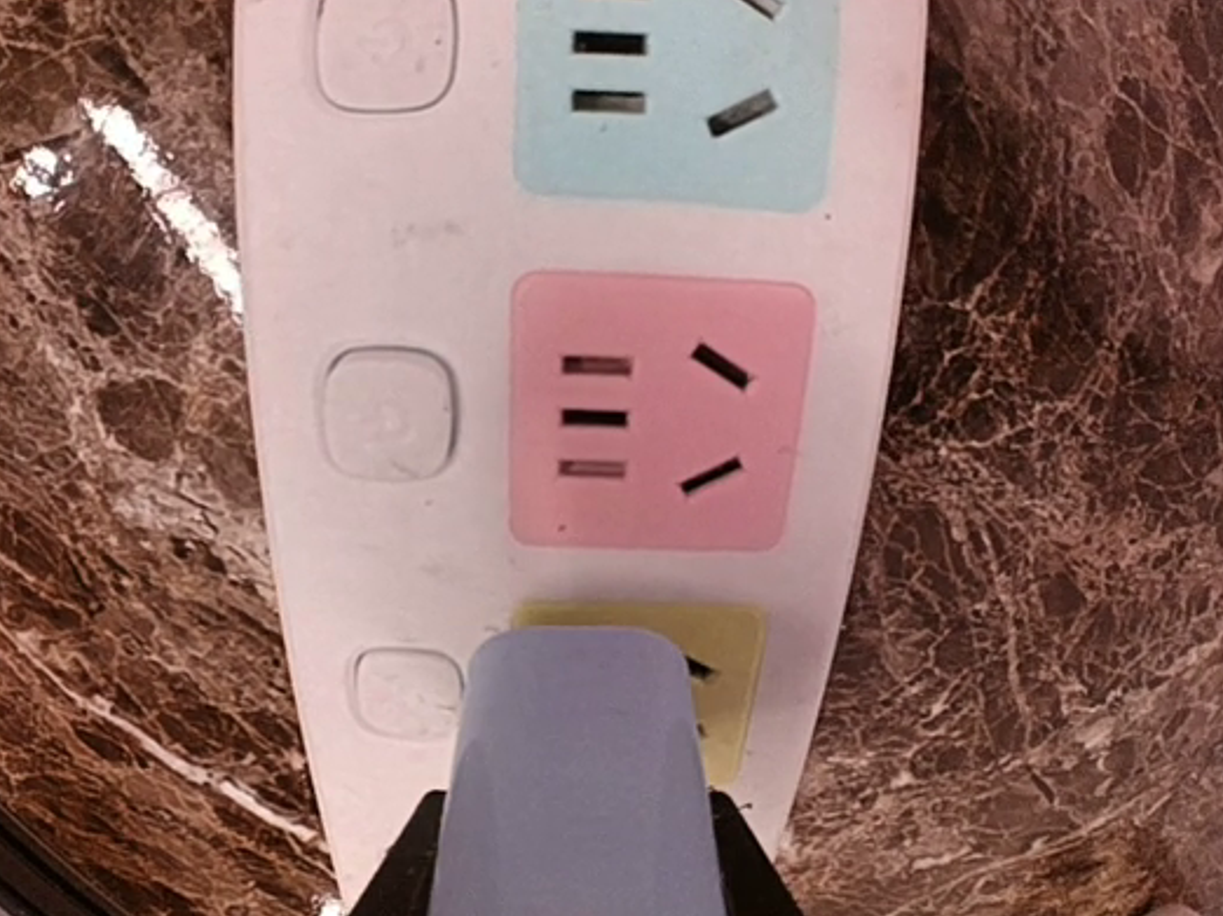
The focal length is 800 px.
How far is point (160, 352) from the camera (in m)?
0.119
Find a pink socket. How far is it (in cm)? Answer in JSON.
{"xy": [659, 408], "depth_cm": 8.9}
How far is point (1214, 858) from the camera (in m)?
0.180
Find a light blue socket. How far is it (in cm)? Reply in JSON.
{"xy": [675, 52], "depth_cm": 7.4}
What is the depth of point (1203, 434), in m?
0.126
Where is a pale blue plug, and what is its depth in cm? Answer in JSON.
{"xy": [582, 795], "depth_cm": 6.9}
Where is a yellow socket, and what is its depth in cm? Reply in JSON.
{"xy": [720, 664], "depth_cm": 10.3}
